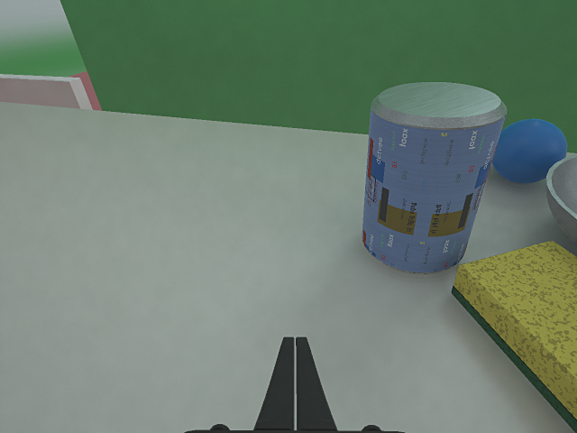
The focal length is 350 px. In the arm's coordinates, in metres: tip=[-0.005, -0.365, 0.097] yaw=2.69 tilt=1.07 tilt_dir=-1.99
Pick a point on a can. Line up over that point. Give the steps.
Can: at (427, 171)
Going straight down, the gripper lands at: (300, 401)
Offset right in the picture ≈ 0.074 m
Offset up in the picture ≈ 0.083 m
Picture right, in the arm's axes = (cos(yaw), sin(yaw)) = (cos(2.69), sin(2.69)) = (-0.900, 0.436)
Picture up, in the arm's axes = (-sin(yaw), cos(yaw)) = (-0.436, -0.900)
Move = offset right × picture right + offset up × picture up = 0.074 × (-0.900, 0.436) + 0.083 × (-0.436, -0.900) = (-0.103, -0.042) m
Goal = tip + move = (-0.005, -0.365) + (-0.103, -0.042) = (-0.108, -0.407) m
Length of the move = √((-0.103)² + (-0.042)²) = 0.111 m
Lined up before moving (within 0.02 m)? 0.111 ≥ 0.02, so no
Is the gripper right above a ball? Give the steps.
Ball: at (528, 151)
Going straight down, the gripper lands at: (300, 401)
Offset right in the picture ≈ 0.194 m
Offset up in the picture ≈ 0.181 m
Picture right, in the arm's axes = (cos(yaw), sin(yaw)) = (cos(2.69), sin(2.69)) = (-0.900, 0.436)
Picture up, in the arm's axes = (-sin(yaw), cos(yaw)) = (-0.436, -0.900)
Move = offset right × picture right + offset up × picture up = 0.194 × (-0.900, 0.436) + 0.181 × (-0.436, -0.900) = (-0.254, -0.078) m
Goal = tip + move = (-0.005, -0.365) + (-0.254, -0.078) = (-0.259, -0.443) m
Length of the move = √((-0.254)² + (-0.078)²) = 0.266 m
Lined up (within 0.02 m)? 0.266 ≥ 0.02, so no
